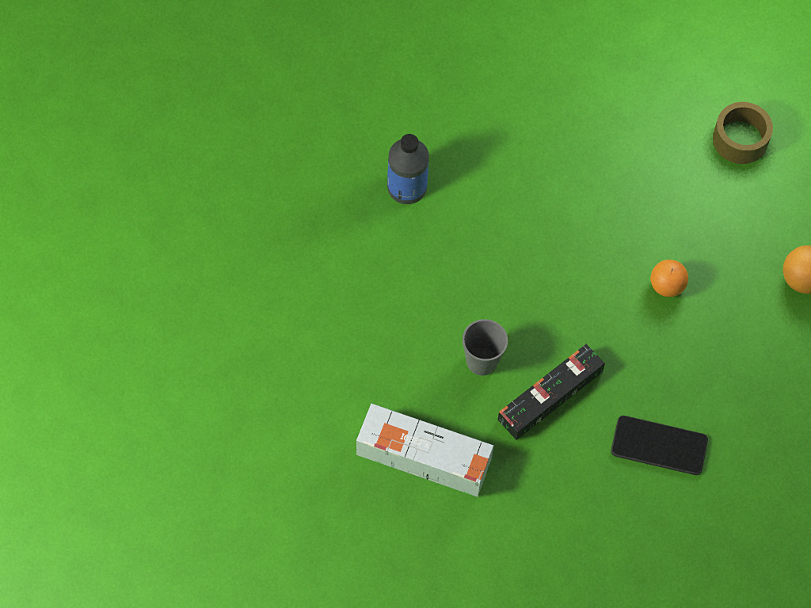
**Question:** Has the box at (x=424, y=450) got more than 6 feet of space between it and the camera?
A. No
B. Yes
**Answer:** B.

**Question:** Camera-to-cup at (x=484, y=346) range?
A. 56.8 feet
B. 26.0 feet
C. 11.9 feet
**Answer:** C.

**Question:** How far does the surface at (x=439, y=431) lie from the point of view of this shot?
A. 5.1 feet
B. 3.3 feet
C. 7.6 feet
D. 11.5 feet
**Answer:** D.

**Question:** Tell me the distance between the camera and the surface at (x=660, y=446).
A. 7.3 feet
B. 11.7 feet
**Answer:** B.

